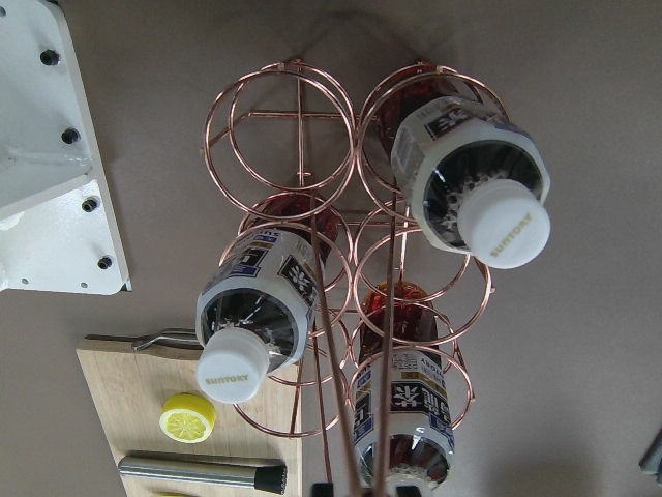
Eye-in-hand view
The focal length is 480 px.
which is nearer, the point at [34, 400] or the point at [467, 242]
Answer:
The point at [467, 242].
Depth estimate for the point at [599, 319], please. [centimetres]
Answer:
46.6 centimeters.
From this vantage point, how far off is the point at [248, 377] (centimetres)?
Answer:
23.0 centimeters.
Can you see whether the point at [645, 266] or the point at [563, 463] is farther from the camera?
Answer:
The point at [563, 463].
